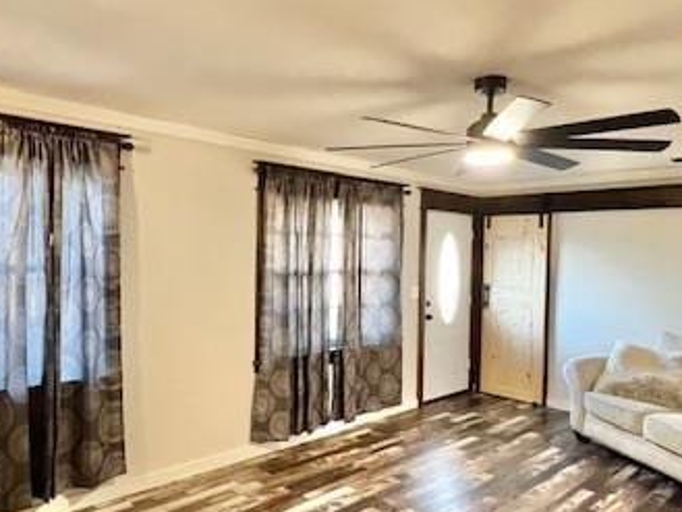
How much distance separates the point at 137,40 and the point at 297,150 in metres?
2.31

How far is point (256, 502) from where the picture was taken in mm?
3541

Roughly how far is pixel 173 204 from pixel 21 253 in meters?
1.07

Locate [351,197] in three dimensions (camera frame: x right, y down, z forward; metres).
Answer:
(0.06, -0.50, 4.99)

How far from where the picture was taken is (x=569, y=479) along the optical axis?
13.5 ft

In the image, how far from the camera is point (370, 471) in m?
4.12

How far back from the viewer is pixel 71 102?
3.25 meters

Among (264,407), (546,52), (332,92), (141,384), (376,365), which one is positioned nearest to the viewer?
(546,52)

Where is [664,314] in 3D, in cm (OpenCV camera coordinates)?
(290, 53, 548)

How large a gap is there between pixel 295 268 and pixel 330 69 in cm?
209

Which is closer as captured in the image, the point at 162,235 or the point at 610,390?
the point at 162,235

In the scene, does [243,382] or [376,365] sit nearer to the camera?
[243,382]

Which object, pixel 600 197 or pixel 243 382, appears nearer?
pixel 243 382

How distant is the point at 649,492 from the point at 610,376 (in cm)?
99

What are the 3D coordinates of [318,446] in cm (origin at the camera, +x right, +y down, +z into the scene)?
(-20, 152, 461)

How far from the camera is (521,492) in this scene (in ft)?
12.7

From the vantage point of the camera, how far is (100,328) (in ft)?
10.9

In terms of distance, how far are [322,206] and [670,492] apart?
10.3ft

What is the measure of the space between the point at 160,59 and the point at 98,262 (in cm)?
136

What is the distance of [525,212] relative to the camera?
6312 millimetres

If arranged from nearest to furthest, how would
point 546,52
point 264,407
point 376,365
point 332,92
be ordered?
point 546,52
point 332,92
point 264,407
point 376,365

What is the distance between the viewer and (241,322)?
4.24 meters

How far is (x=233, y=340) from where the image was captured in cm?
419
